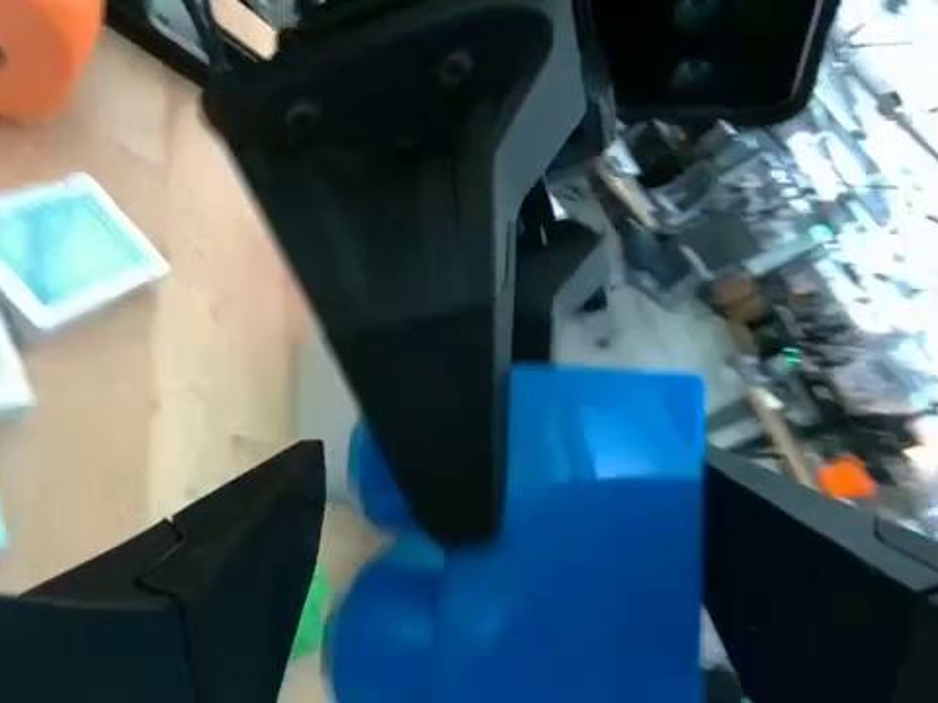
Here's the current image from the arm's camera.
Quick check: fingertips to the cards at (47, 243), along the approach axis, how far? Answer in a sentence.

The forward offset of the cards at (47, 243) from the gripper's fingertips along the approach axis is 20.3 cm.

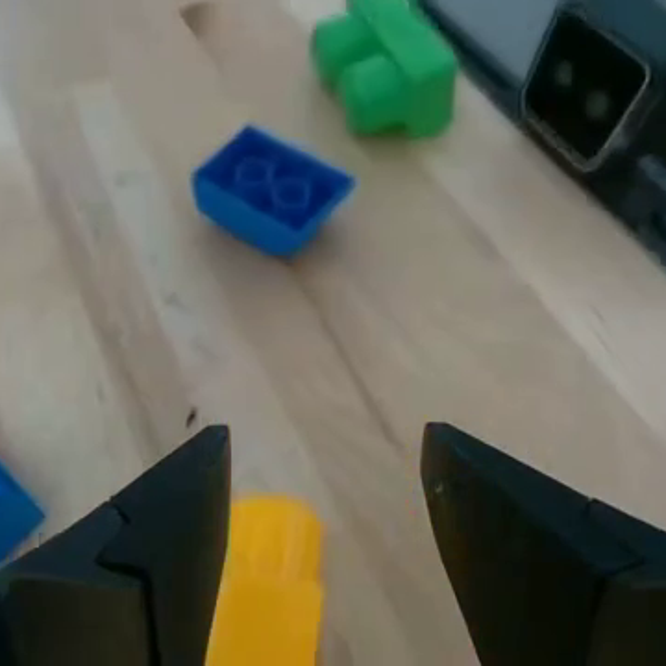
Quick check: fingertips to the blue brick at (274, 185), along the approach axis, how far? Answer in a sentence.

The forward offset of the blue brick at (274, 185) from the gripper's fingertips along the approach axis is 11.3 cm.

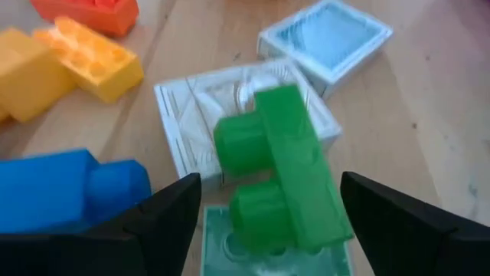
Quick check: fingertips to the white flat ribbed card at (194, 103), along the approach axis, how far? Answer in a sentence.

The forward offset of the white flat ribbed card at (194, 103) from the gripper's fingertips along the approach axis is 3.9 cm.

